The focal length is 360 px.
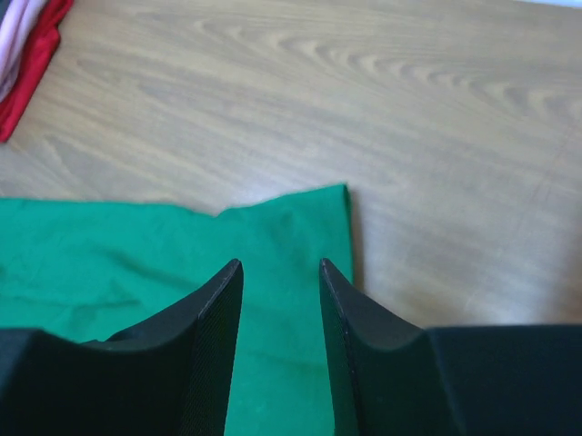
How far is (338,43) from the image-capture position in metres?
0.27

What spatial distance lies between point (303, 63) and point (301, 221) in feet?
0.42

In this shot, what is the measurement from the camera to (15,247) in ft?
1.23

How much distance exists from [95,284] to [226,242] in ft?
0.47

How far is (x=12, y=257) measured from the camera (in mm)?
372

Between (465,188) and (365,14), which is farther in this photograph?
(365,14)

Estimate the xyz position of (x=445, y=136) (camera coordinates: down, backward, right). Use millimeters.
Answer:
(-53, -225, 96)

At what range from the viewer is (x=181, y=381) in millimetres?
70

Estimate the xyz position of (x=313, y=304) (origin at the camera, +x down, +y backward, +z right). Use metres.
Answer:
(0.056, -0.235, 0.013)

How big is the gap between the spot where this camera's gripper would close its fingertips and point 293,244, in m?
0.10

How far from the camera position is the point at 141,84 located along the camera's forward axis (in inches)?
13.80

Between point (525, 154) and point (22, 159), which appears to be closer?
point (525, 154)

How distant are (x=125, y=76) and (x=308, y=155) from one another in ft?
0.76

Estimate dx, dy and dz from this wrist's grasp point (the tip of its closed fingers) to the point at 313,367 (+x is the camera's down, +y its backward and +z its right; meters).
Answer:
(0.075, -0.079, 0.019)

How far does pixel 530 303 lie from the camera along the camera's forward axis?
0.19m

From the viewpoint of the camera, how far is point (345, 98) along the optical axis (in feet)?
0.85

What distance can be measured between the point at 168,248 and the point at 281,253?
99 mm

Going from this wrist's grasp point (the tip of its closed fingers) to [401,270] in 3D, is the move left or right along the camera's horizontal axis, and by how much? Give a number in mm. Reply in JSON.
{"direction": "right", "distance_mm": 73}

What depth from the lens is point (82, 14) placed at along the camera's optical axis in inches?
16.38

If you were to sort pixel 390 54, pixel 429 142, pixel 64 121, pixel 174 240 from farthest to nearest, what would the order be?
pixel 64 121, pixel 174 240, pixel 390 54, pixel 429 142

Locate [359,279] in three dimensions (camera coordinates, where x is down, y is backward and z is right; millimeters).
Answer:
(38, -230, 43)

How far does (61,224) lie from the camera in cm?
35.1

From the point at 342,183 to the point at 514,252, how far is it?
108 mm

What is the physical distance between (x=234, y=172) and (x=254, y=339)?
12.8 centimetres

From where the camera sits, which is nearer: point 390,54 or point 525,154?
point 525,154

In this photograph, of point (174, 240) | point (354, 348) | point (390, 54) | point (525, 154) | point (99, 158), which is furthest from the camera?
point (99, 158)

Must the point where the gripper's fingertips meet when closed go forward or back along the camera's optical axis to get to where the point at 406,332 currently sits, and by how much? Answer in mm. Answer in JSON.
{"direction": "back", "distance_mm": 76}
